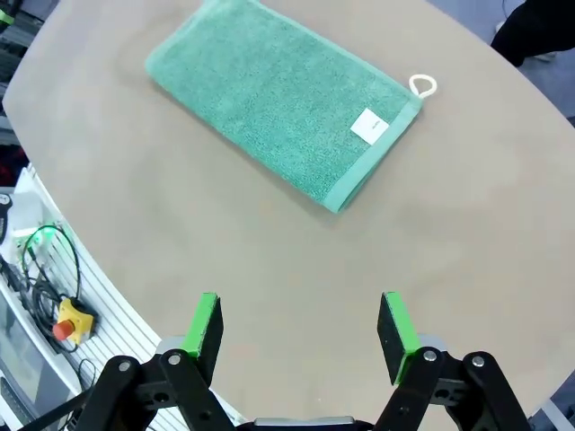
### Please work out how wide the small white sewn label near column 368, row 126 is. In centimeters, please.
I'd estimate 3.3 cm.

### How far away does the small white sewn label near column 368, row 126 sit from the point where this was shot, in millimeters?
I'd estimate 357 mm.

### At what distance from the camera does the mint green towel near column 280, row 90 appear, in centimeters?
Close to 37.8 cm.

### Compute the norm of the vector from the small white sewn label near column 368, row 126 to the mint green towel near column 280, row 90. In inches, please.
Close to 4.6 in.

